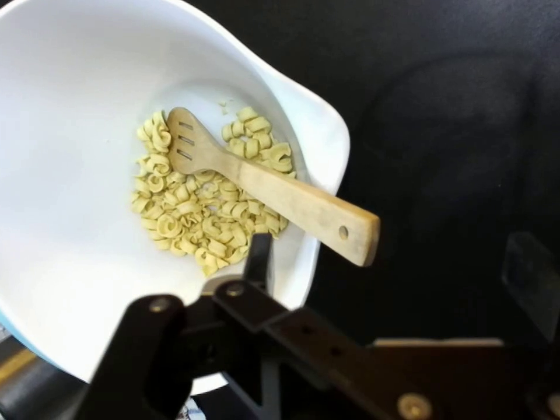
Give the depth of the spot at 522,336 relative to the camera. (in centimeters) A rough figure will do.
37
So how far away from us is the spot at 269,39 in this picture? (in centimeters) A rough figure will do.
38
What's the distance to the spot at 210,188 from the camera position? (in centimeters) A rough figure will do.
42
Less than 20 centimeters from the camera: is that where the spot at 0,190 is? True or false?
False
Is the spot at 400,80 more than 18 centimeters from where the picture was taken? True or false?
True
